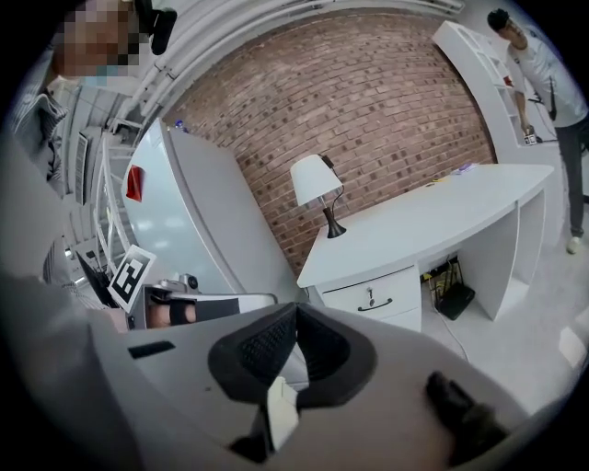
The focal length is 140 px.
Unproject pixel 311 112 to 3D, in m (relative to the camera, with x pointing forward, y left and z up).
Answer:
(0.731, -0.093, 0.808)

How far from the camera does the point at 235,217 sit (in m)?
0.63

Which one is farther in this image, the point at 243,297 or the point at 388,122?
the point at 388,122

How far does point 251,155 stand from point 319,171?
629mm

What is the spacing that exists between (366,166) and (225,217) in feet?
2.83

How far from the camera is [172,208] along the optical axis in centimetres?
38.1

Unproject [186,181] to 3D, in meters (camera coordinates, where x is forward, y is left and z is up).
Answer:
(0.405, 0.400, 0.197)

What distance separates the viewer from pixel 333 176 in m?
0.54

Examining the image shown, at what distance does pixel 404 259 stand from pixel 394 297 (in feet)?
0.59

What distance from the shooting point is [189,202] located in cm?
39.3

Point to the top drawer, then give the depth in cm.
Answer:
(373, 296), 39.5 cm

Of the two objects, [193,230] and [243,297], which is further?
[193,230]

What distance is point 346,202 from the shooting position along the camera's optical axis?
0.87 meters

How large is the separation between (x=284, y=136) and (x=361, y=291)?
3.191 ft

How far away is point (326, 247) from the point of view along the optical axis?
1.863 ft

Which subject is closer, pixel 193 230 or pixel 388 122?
pixel 193 230

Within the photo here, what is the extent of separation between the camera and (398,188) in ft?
2.56

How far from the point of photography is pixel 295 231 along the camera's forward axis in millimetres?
987
